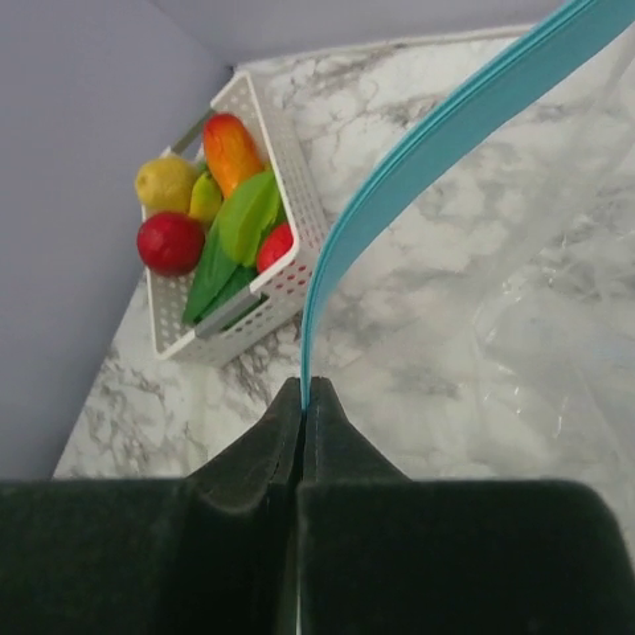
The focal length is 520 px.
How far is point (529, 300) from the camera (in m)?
0.392
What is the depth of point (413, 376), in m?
0.436
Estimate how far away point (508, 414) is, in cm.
37.6
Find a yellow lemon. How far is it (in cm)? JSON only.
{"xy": [167, 183], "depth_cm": 61.5}
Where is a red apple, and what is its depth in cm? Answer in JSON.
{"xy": [169, 241], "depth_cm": 55.6}
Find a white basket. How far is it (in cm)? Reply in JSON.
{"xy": [282, 285], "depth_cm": 48.8}
